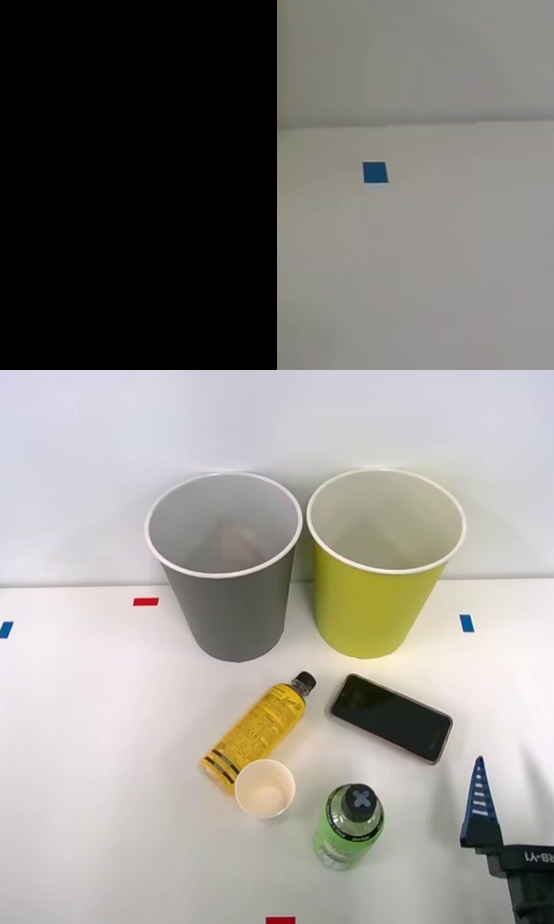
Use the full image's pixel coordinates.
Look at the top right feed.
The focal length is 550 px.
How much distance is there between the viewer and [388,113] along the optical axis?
54.4 cm

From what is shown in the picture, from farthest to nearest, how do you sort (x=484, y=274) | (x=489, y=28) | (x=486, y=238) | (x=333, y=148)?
(x=489, y=28), (x=333, y=148), (x=486, y=238), (x=484, y=274)

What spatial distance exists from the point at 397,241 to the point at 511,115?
258 millimetres

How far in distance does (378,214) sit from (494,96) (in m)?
0.224

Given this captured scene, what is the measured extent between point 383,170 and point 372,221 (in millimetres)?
79

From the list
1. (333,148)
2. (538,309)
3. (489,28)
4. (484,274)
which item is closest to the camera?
(538,309)

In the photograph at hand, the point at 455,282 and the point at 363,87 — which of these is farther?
the point at 363,87

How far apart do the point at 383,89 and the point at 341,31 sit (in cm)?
7.1

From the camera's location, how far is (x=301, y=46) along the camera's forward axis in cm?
49.7

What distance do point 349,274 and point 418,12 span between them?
278 mm

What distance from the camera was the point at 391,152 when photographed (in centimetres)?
48.7

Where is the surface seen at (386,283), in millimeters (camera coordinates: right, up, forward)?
(-17, -55, 323)

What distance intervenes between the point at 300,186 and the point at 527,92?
26.2 cm

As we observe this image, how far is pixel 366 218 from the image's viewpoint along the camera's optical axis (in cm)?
38.5

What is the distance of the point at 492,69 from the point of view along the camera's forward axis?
54.4 cm

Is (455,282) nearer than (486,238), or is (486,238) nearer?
(455,282)

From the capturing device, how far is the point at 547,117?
579 millimetres

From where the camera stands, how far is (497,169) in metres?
0.463

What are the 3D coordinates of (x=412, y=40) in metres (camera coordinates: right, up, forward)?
(-0.002, 0.137, 0.513)

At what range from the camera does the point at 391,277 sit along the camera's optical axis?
32.7 cm

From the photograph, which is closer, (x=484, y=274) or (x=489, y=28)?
(x=484, y=274)

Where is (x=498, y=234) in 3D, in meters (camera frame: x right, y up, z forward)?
(0.053, -0.031, 0.375)

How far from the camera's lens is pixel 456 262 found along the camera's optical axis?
345 mm
